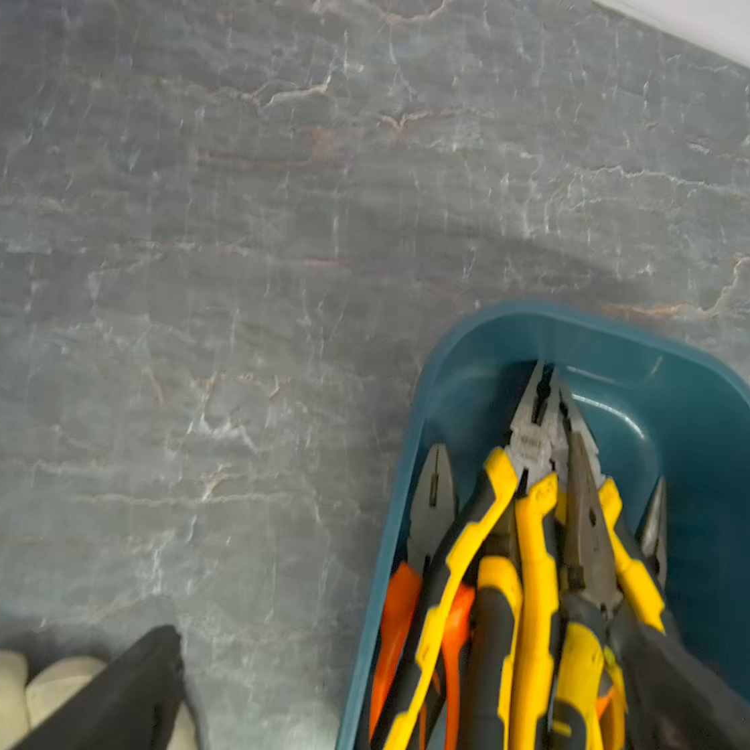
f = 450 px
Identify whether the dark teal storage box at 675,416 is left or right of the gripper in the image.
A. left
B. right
B. right

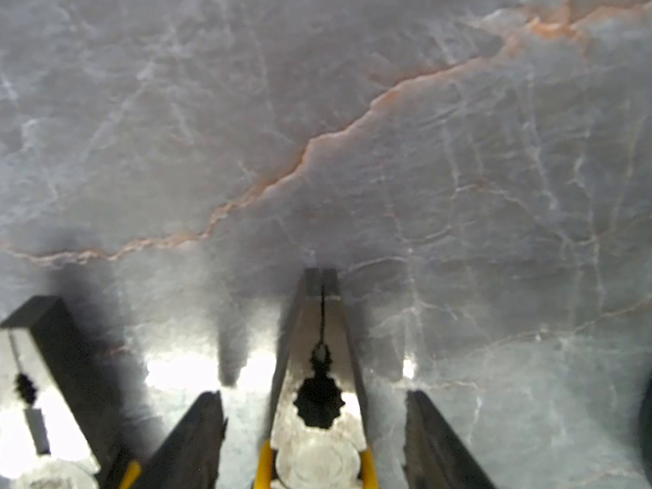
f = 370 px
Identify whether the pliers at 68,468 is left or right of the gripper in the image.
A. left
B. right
A. left

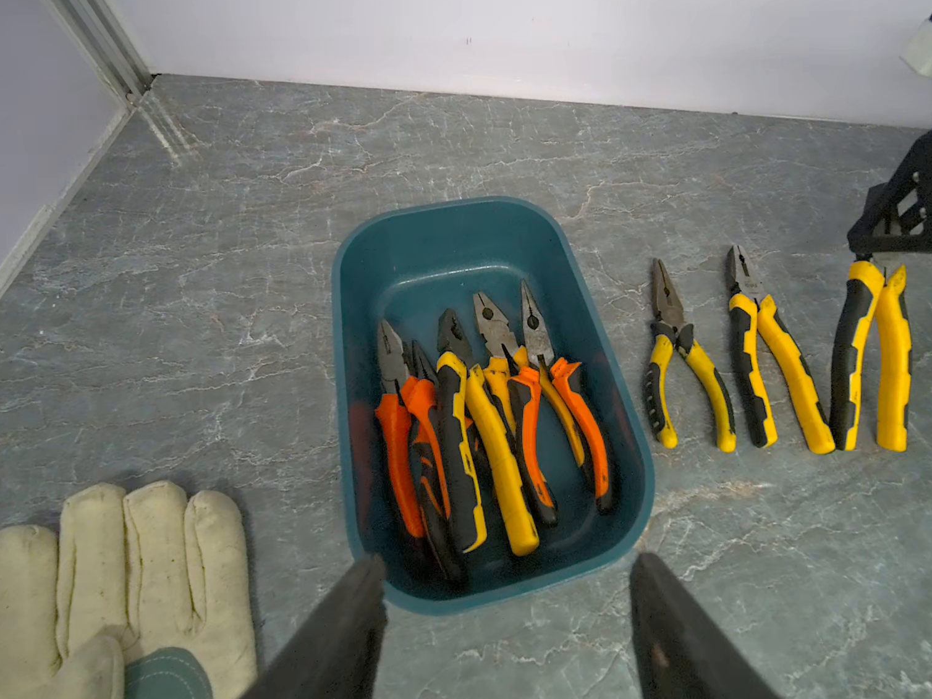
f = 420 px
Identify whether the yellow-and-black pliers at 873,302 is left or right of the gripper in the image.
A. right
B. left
A. right

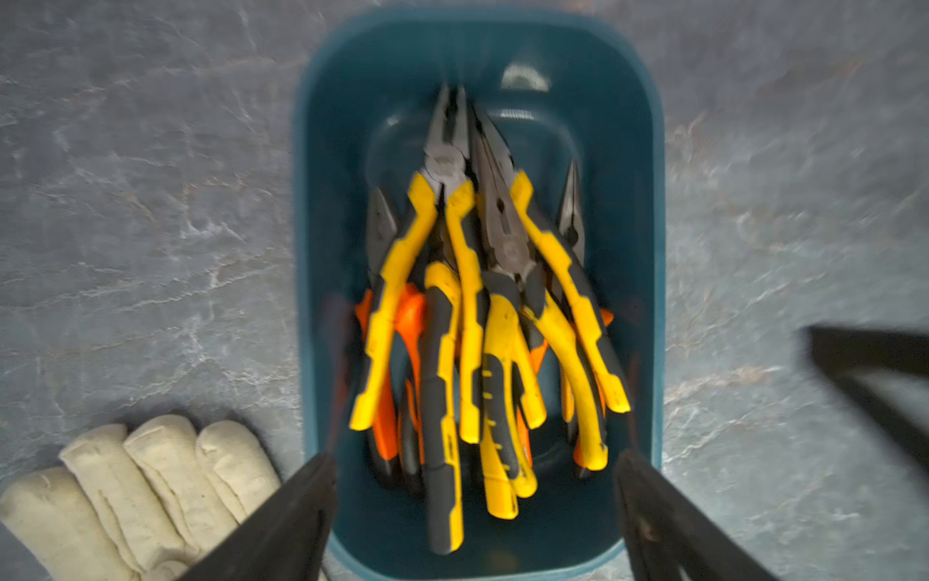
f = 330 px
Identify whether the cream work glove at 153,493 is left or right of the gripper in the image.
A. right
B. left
B. left

